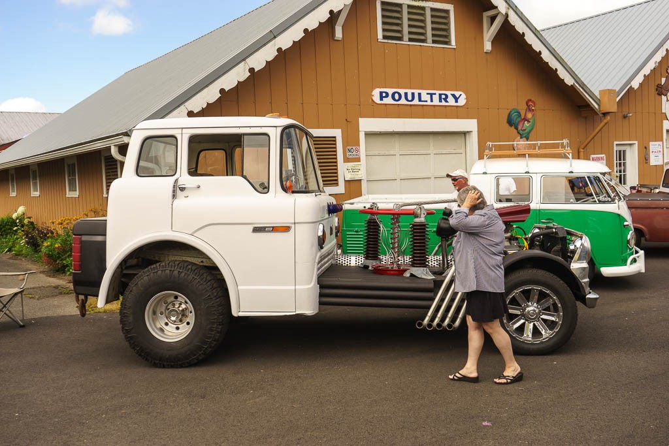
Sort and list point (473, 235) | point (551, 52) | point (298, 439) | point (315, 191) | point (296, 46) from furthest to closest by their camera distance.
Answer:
point (551, 52), point (296, 46), point (315, 191), point (473, 235), point (298, 439)

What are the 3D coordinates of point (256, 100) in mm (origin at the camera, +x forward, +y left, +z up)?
(11156, 1337, 2092)

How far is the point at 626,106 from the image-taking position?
1719 centimetres

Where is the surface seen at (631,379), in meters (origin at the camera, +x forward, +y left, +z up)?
(5.43, -2.47, -1.30)

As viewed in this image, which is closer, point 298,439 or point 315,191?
point 298,439

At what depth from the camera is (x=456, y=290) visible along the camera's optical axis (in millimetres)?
5453

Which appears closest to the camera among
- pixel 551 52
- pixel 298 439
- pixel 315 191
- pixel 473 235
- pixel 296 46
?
pixel 298 439

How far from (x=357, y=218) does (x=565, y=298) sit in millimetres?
2350

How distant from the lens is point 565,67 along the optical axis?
1417cm

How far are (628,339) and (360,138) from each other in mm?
6688

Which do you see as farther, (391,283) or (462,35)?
(462,35)

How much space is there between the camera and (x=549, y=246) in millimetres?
6801

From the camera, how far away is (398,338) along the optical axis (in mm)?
6988

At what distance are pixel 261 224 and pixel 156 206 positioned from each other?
1.00 meters

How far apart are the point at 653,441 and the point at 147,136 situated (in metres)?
4.88

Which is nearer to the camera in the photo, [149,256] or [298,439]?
[298,439]

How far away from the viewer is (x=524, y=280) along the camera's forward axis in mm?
6055

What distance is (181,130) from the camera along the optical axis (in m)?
6.16

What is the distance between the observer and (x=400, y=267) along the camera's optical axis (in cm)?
650

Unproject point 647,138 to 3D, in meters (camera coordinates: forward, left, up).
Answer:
(17.61, -8.47, 2.28)

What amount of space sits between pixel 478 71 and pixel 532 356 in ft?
29.0

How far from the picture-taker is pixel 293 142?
629 centimetres

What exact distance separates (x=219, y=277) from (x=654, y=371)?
13.1 feet
